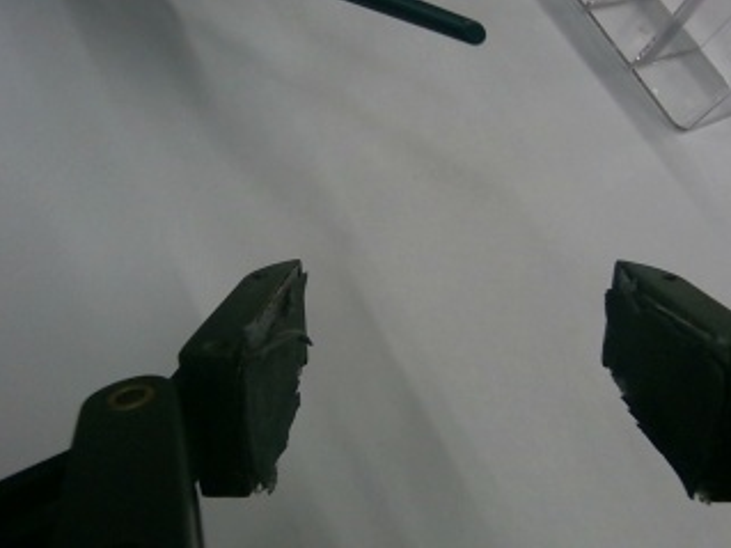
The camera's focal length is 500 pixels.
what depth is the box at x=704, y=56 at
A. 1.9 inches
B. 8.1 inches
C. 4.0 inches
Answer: B
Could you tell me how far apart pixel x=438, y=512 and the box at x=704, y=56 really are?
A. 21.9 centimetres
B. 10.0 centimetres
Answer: A
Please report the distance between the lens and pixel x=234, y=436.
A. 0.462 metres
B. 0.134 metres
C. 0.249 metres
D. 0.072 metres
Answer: D
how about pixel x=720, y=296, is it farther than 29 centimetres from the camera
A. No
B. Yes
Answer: A
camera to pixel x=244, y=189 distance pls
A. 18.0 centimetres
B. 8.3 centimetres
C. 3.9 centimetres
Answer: A
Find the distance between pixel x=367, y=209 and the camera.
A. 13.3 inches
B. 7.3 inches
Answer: B
